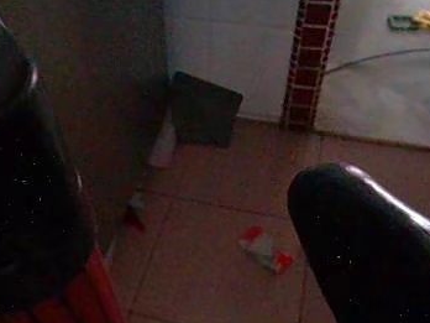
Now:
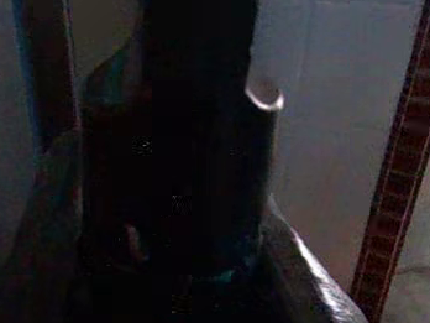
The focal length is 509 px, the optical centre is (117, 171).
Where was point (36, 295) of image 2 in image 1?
on the gripper
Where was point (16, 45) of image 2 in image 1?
out of view
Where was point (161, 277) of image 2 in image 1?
moved
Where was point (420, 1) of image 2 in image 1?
out of view
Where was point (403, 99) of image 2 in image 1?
out of view
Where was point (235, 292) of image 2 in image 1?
on the gripper
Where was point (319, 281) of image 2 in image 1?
on the gripper
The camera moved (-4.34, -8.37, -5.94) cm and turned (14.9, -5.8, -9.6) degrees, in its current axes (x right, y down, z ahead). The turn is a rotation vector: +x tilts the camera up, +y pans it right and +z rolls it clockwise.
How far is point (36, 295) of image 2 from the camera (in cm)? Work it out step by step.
In image 1: it moves with the camera, so can't triangulate
Depth ≈ 5.9 cm
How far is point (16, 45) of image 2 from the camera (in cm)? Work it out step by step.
In image 1: out of view, so can't triangulate
Depth ≈ 48.6 cm
